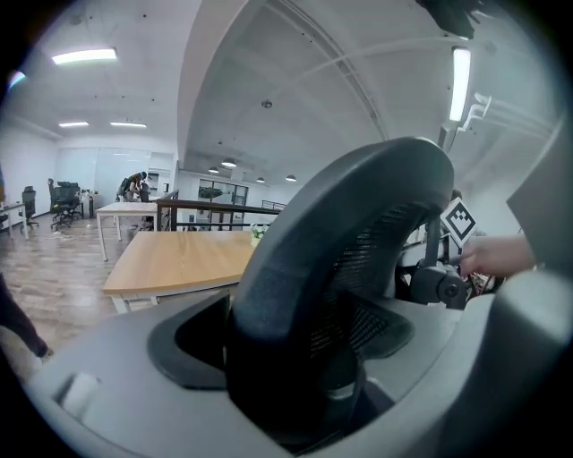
Can you tell how far the light wooden desk at (180, 260) is from the camera, in meters? Number only. Answer: 0.63
Distance of the spot at (185, 205) from the lens, in meters? Number only. Answer: 1.17
Let me know the depth of the spot at (166, 244). Give it in meters. Number only. Answer: 0.75
Which is the more distant of the spot at (227, 162) and the spot at (189, 122)? Answer: spot at (227, 162)
Work out how far the spot at (219, 146) is from the camera's viewpoint. Give it in meters. Number only. Answer: 5.13
What's the additional depth of the spot at (204, 161) compared with the spot at (226, 145), in meters? Number only. Answer: 0.78
